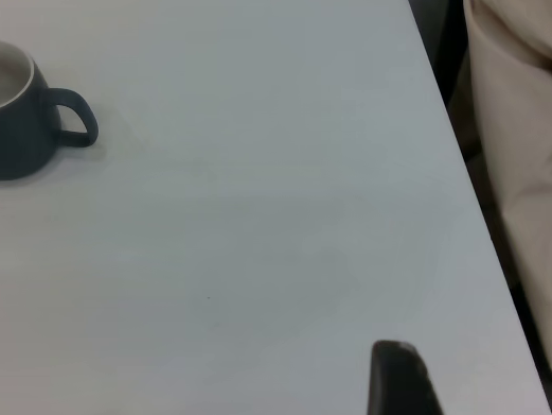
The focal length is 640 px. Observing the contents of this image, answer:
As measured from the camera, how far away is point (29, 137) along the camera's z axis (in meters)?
0.51

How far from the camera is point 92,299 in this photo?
19.25 inches

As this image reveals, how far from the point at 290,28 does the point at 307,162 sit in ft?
0.55

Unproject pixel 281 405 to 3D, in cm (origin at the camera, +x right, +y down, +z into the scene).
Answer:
(0.4, 14.1, 46.0)

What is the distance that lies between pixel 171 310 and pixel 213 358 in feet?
0.16

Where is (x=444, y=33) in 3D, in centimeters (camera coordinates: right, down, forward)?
(23.4, -24.3, 91.8)

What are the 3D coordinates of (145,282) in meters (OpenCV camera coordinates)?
(-0.102, 0.059, 0.500)

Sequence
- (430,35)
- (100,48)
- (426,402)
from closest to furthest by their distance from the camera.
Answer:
(426,402), (100,48), (430,35)

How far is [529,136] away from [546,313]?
0.17m

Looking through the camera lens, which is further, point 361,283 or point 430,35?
point 430,35

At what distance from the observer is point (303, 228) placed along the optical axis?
0.54 m

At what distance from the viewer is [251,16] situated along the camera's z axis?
667 millimetres

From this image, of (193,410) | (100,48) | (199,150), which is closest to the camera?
(193,410)

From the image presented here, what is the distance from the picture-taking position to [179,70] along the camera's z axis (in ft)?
2.03

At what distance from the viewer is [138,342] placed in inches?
18.70

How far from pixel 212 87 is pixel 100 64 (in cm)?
11.0

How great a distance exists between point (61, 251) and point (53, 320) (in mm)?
58

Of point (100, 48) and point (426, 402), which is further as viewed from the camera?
point (100, 48)

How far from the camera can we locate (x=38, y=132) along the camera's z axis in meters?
0.51

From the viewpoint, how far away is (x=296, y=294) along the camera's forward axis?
507 mm

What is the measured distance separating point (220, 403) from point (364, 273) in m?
0.15

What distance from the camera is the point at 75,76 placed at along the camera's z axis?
604mm

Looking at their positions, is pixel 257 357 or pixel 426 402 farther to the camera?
pixel 257 357
